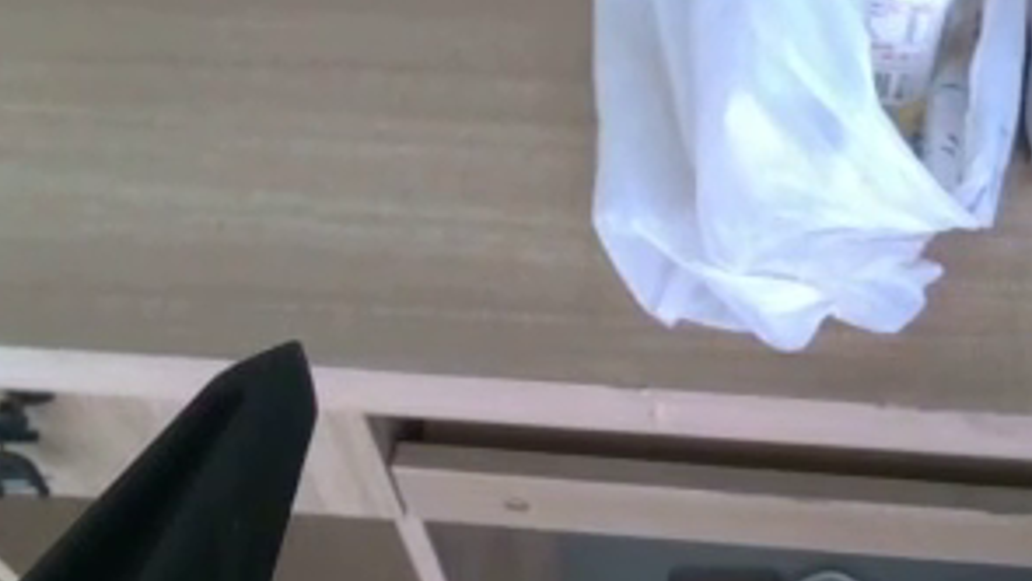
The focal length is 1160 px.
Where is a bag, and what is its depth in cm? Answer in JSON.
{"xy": [774, 208], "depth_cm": 35.6}
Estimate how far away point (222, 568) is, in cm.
10.3
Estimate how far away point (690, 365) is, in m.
0.417
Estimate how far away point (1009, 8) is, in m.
0.440
